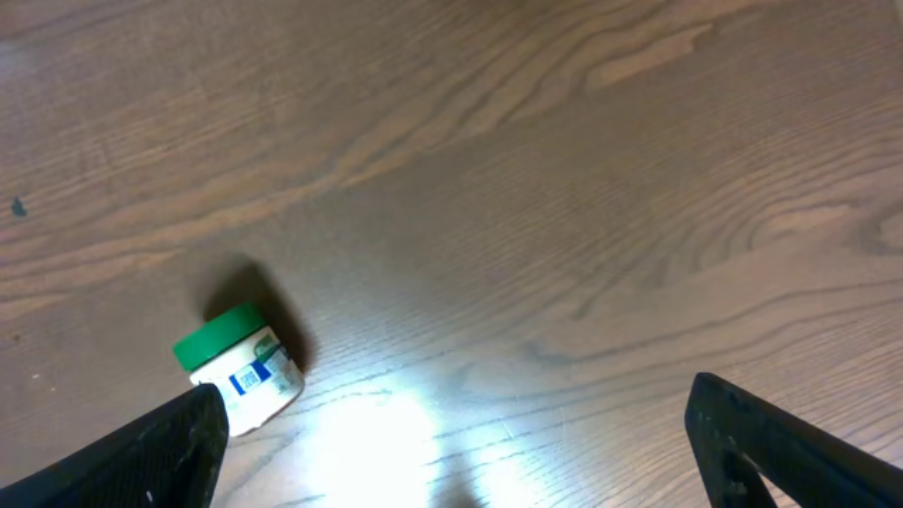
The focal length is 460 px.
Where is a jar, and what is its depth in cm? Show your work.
Pixel: (233, 357)
Edge pixels: (209, 324), (273, 415)
Size in the image = sqrt((273 - 209)^2 + (415 - 324)^2) = 111 px
True size ≈ 8.1 cm
Distance from the camera = focal length * true size / size in the image = 460 * 8.1 / 111 = 33.6 cm
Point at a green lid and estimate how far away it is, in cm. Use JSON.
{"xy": [240, 322], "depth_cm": 34.1}
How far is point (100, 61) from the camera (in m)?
0.371
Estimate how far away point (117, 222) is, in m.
0.380
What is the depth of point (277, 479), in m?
0.400
